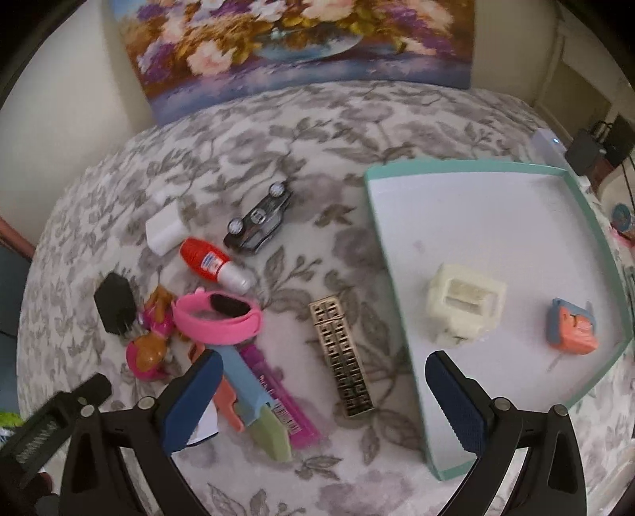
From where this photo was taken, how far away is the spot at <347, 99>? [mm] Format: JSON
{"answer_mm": 276}
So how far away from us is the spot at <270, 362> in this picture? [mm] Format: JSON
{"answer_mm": 166}
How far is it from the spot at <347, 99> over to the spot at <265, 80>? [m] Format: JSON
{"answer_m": 0.154}
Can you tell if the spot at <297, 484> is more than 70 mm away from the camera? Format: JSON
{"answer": true}
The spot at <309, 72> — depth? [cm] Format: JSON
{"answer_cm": 29.1}
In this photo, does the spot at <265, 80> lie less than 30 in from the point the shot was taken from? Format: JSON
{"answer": true}
